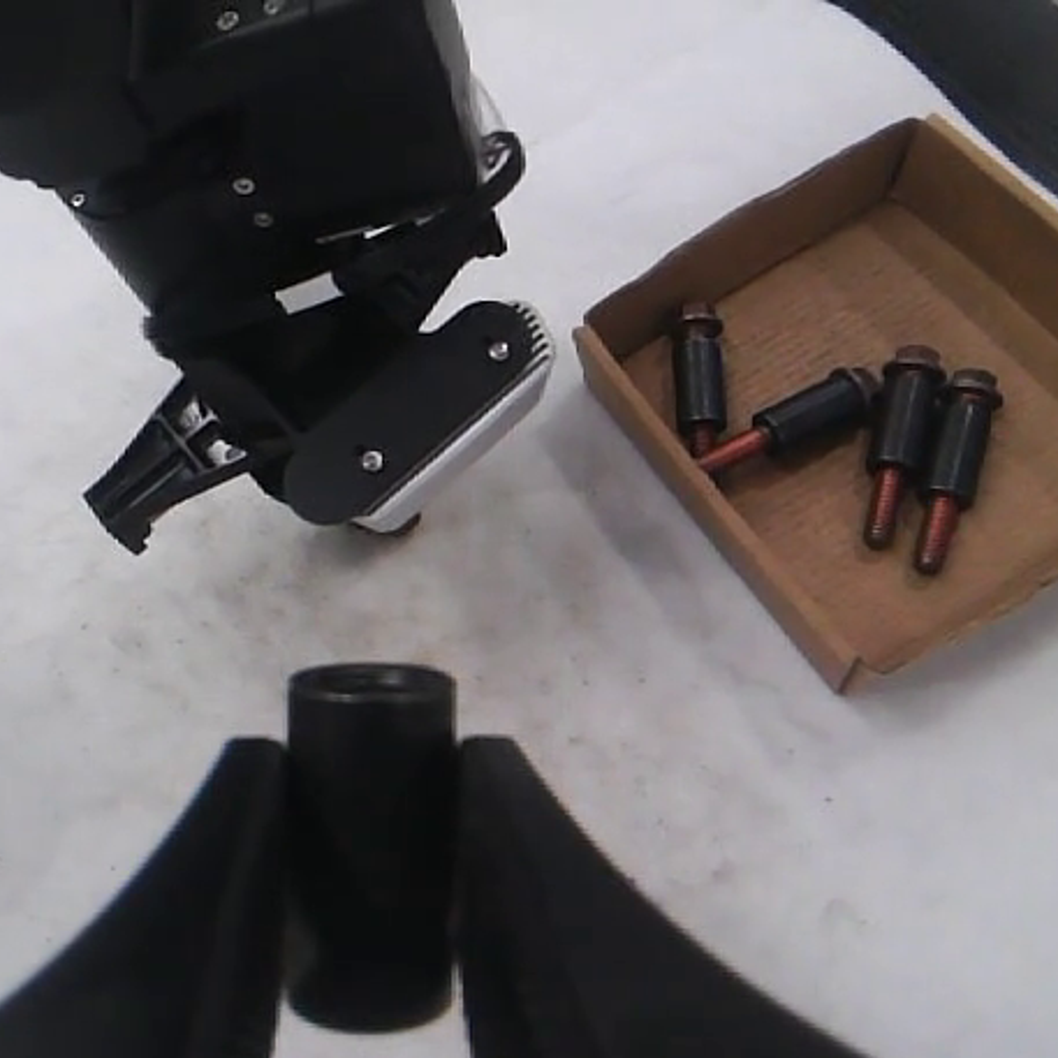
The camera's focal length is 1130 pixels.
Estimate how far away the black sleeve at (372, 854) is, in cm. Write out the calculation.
Actual span ≈ 3.5 cm
Edges: (372, 663), (372, 1033)
Apparent span = 1033 - 663 = 370 px
Depth = focal length · actual span / apparent span = 1130 · 3.5 / 370 = 10.7 cm
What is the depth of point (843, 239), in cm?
44.6
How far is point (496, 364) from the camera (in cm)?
28.5
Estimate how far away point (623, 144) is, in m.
0.486
